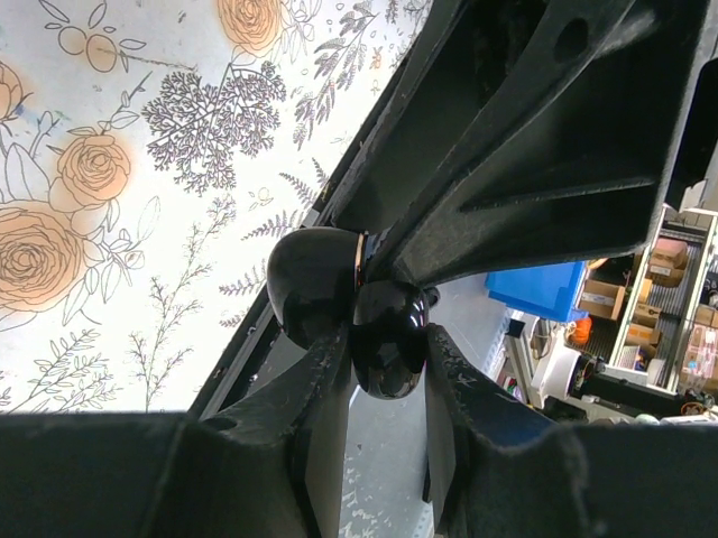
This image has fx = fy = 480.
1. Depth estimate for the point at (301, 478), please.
about 2.6 inches
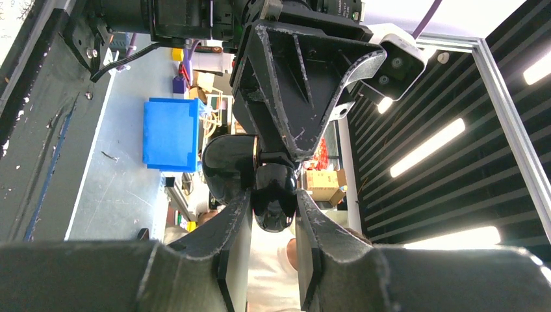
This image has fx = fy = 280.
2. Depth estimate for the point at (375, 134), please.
about 154.8 inches
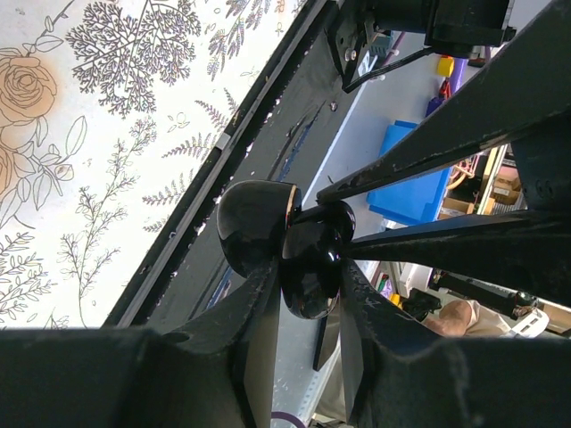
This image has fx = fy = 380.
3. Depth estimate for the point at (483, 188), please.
about 140.7 inches
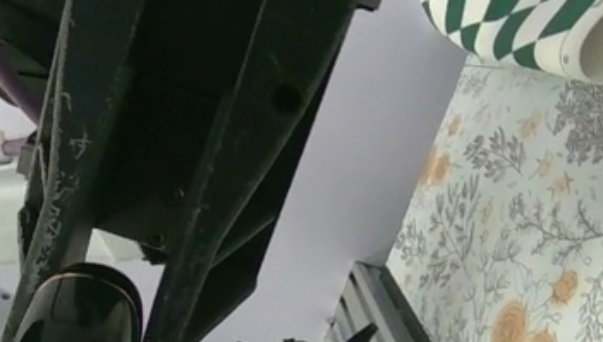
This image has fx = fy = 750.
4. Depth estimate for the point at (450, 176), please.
about 24.5 inches
